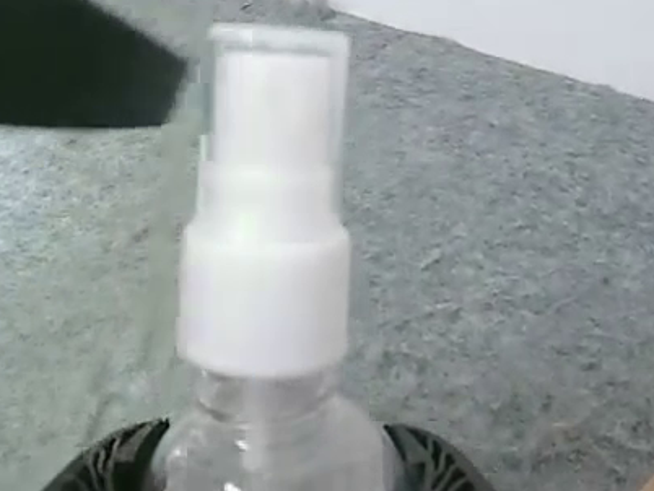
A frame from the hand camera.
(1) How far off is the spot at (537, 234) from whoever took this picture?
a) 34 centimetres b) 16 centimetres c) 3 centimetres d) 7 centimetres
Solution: a) 34 centimetres
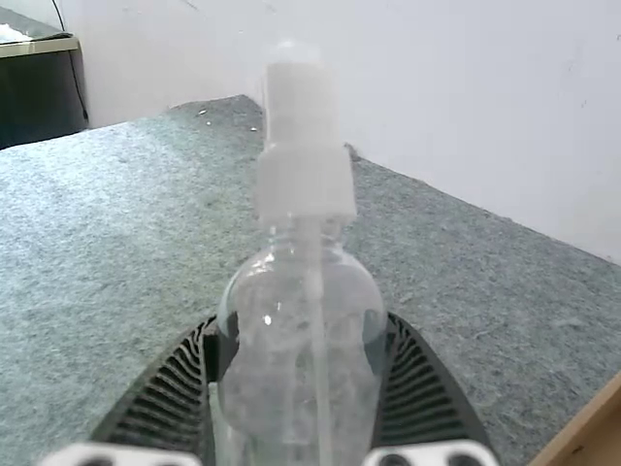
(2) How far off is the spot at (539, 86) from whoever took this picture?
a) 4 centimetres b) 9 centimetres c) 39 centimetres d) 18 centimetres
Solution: c) 39 centimetres
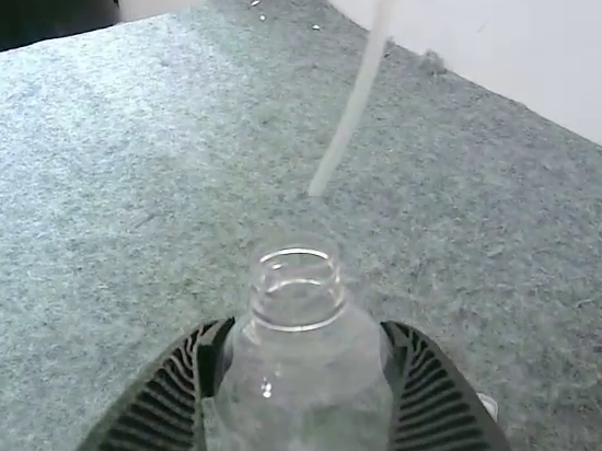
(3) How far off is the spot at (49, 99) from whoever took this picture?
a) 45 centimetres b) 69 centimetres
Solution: a) 45 centimetres
